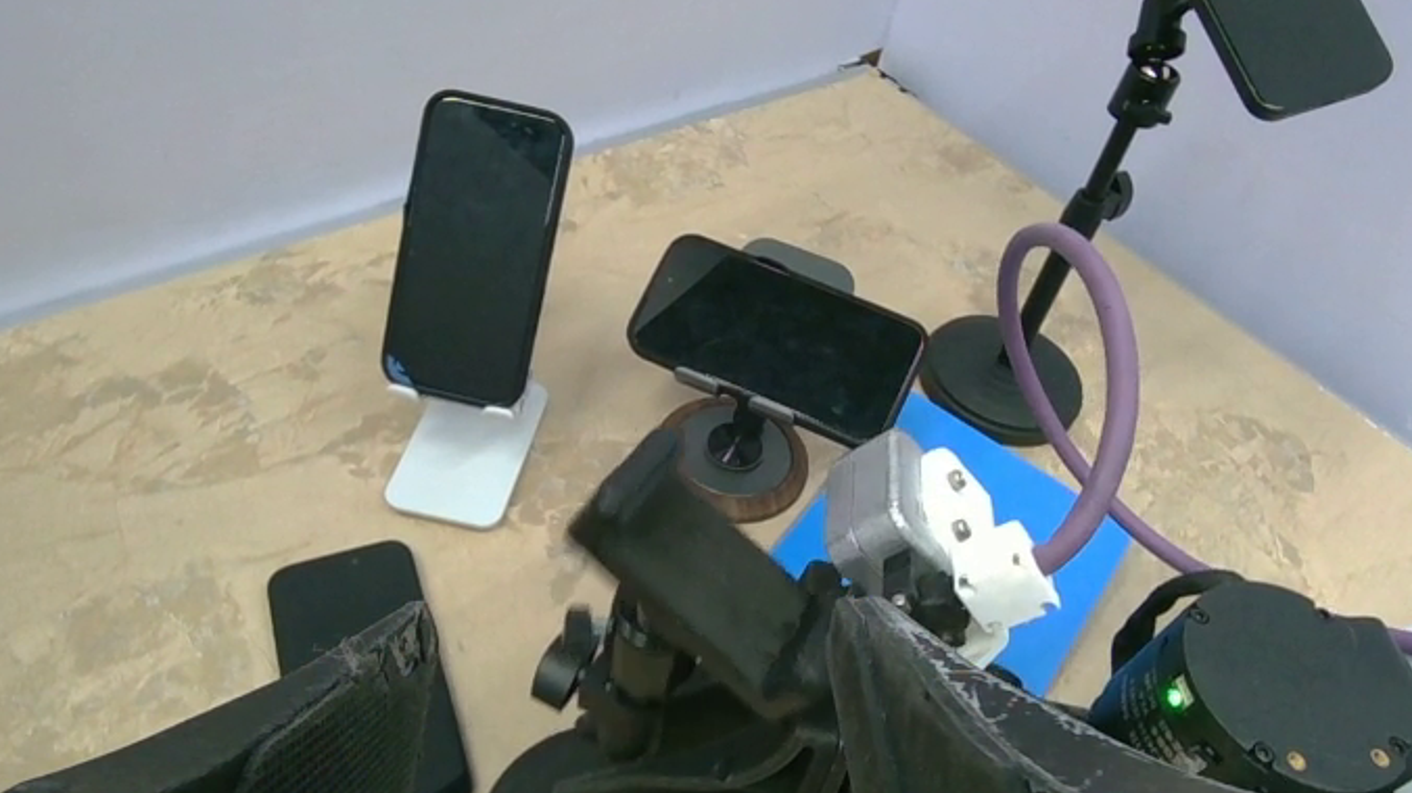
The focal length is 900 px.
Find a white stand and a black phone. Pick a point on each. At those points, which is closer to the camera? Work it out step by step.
White stand: at (454, 476), depth: about 50.0 cm
Black phone: at (498, 147), depth: about 44.1 cm
Compare the depths: 44.1 < 50.0
Answer: black phone
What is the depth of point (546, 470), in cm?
52.1
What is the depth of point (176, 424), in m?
0.506
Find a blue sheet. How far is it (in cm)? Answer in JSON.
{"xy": [1032, 501], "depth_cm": 53.5}
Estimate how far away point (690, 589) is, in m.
0.218
